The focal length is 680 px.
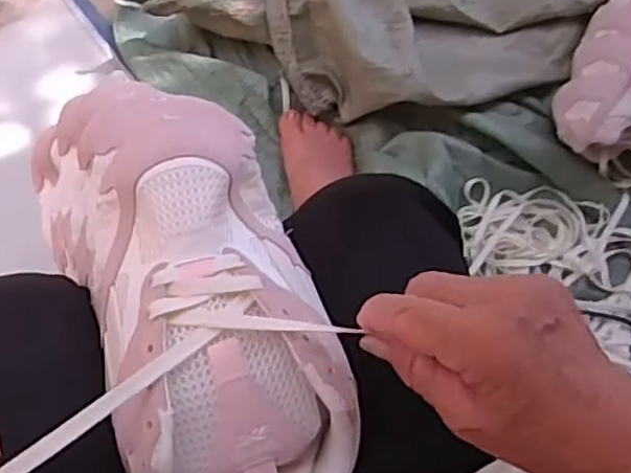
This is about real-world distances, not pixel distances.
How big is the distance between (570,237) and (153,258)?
2.084ft

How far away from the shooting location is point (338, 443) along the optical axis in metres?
0.35

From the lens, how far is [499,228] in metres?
0.82

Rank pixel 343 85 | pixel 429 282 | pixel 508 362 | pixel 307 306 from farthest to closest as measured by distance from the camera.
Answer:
pixel 343 85, pixel 307 306, pixel 429 282, pixel 508 362

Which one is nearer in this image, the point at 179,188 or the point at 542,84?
the point at 179,188

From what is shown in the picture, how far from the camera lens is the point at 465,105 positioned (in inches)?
31.75

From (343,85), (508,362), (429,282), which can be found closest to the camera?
(508,362)

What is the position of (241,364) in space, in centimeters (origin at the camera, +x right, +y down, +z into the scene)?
(-3.6, 6.1, 33.0)

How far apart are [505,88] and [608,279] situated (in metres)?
0.26

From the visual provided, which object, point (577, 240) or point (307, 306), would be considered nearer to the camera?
point (307, 306)

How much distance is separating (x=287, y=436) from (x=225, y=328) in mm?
60

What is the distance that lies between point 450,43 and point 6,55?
1.842 ft

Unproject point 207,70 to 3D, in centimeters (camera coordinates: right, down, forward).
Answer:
(-13.7, -21.1, 83.3)

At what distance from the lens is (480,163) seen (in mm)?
810

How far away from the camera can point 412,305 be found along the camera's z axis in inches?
11.54

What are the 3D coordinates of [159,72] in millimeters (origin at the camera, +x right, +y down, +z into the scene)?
(-199, -209, 832)

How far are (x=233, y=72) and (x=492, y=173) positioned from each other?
0.34 metres

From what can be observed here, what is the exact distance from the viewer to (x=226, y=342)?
12.92 inches

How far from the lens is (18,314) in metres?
0.34

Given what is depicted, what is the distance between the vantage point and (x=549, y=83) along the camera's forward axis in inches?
33.22

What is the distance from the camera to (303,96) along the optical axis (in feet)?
2.67

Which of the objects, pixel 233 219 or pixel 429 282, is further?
pixel 233 219

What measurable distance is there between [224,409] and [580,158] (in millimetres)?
660
